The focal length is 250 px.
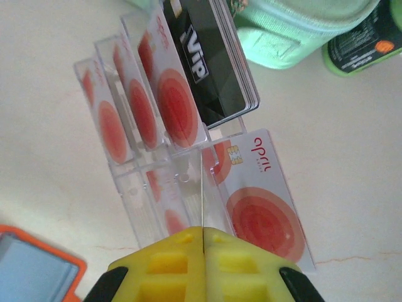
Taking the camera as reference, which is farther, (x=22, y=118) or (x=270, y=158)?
(x=22, y=118)

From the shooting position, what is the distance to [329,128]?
0.258 meters

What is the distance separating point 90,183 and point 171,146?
0.096 m

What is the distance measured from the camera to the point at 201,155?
0.167m

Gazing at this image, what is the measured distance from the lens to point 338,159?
0.259 metres

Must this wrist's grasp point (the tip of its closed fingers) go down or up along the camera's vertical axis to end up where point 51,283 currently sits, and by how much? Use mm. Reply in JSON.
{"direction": "down", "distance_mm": 84}

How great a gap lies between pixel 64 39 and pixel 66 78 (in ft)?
0.120

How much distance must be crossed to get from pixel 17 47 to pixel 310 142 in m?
0.295

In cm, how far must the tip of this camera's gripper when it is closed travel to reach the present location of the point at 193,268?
3.0

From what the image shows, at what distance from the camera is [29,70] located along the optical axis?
0.732 feet

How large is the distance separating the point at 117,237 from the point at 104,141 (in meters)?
0.090

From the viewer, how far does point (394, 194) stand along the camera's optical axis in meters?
0.266

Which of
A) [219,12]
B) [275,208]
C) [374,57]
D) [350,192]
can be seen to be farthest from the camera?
[350,192]

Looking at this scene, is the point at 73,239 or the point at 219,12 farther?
the point at 73,239

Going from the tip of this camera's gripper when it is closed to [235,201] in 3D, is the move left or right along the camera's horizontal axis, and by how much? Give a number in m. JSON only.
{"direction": "right", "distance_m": 0.022}

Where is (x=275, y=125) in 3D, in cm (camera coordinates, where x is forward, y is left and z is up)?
(25.1, -7.7, 2.6)

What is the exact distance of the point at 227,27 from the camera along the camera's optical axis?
0.414 feet

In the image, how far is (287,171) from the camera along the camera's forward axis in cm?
25.2

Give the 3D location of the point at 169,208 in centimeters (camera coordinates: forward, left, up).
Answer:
(18.8, 2.3, -4.4)

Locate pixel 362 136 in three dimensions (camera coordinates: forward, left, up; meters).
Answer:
(0.263, -0.175, 0.015)

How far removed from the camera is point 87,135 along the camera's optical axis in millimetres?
228

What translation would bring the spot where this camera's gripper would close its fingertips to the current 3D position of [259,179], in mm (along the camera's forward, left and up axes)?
(54, -35, 17)

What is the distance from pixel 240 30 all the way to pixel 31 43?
0.620 ft

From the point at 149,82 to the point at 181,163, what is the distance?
64 mm

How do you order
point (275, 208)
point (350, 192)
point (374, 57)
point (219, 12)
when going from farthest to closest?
1. point (350, 192)
2. point (374, 57)
3. point (275, 208)
4. point (219, 12)

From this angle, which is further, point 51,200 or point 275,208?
point 51,200

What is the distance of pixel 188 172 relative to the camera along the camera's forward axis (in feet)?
0.573
